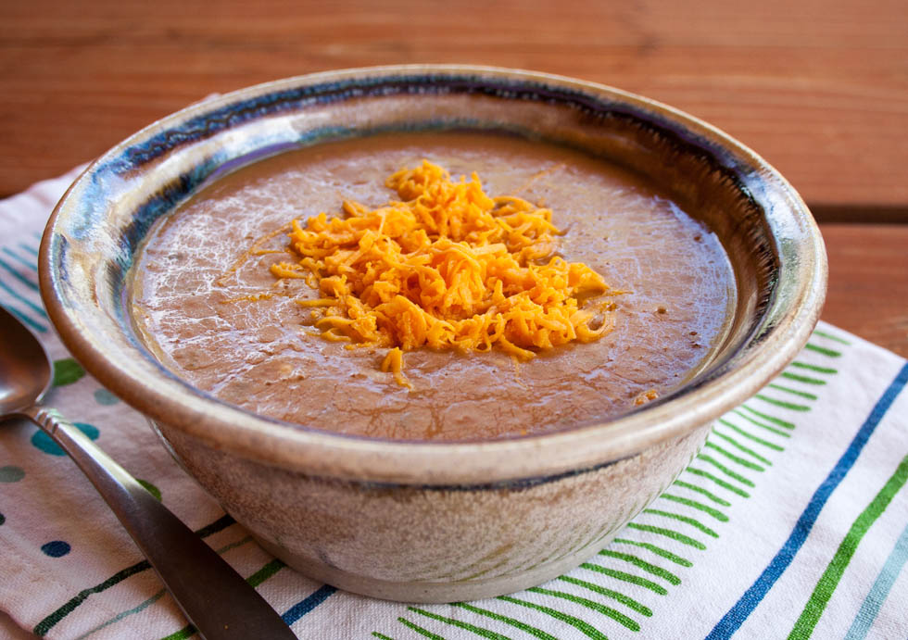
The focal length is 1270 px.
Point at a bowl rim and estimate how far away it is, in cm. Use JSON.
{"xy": [450, 454], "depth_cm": 23.2}
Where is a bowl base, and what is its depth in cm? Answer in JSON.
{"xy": [434, 586], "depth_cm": 27.9}
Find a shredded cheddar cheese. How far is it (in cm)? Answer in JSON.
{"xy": [446, 274], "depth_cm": 29.8}
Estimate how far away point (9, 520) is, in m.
0.301
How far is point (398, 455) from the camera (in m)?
0.231
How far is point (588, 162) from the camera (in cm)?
37.7
